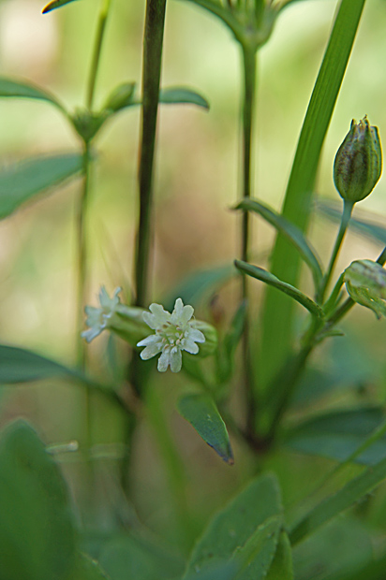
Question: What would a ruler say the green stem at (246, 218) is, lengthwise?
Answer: 52 mm

